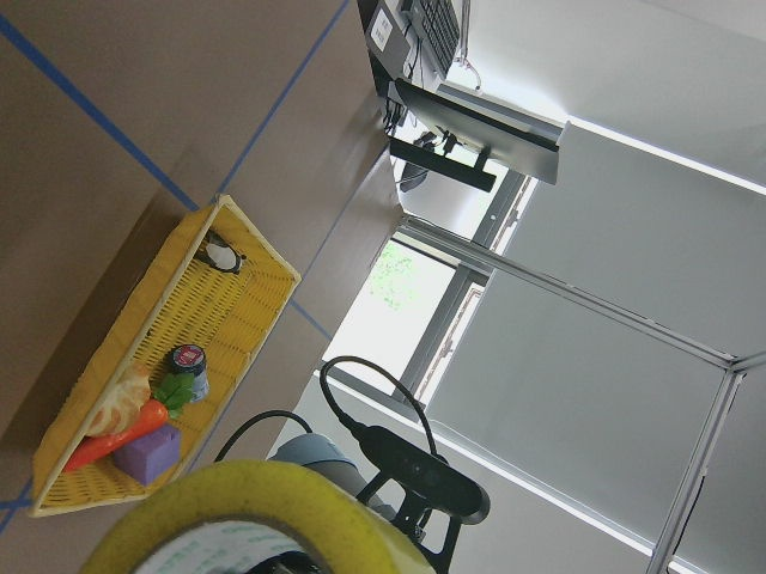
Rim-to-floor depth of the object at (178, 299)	6.6 cm
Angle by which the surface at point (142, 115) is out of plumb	90°
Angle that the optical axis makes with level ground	14°
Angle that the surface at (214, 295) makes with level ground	4°
